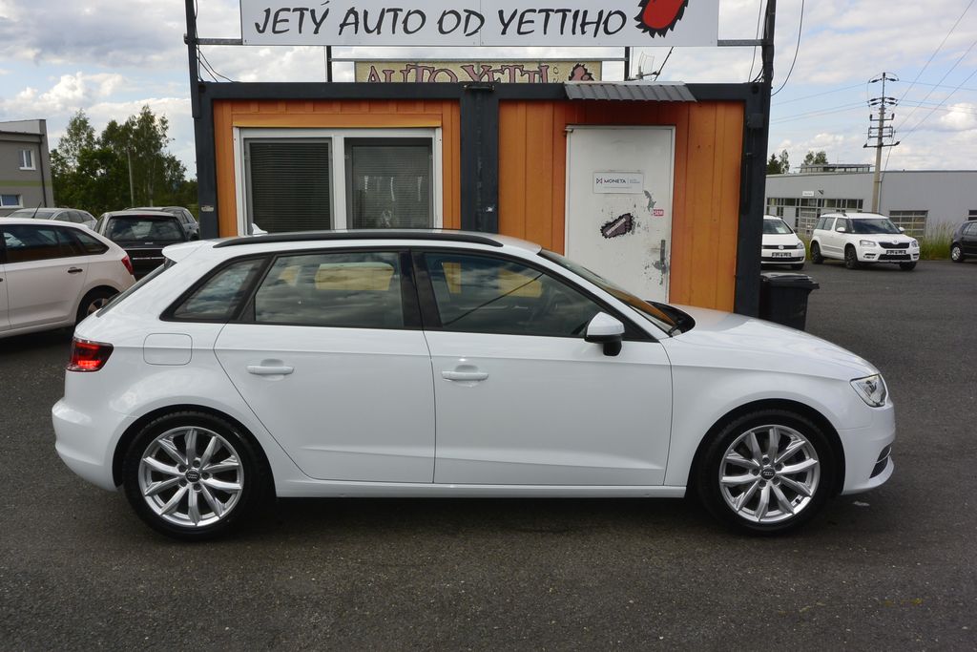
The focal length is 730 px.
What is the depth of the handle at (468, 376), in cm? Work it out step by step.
Opposite edges: (442, 376), (488, 376)
Physical size ≈ 20.8 cm
Size in the image = 488 - 442 = 46 px
Depth = focal length × physical size / size in the image = 730 × 20.8 / 46 = 330.1 cm
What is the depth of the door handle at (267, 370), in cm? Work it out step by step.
Opposite edges: (247, 370), (294, 370)
Physical size ≈ 20.9 cm
Size in the image = 294 - 247 = 47 px
Depth = focal length × physical size / size in the image = 730 × 20.9 / 47 = 324.6 cm
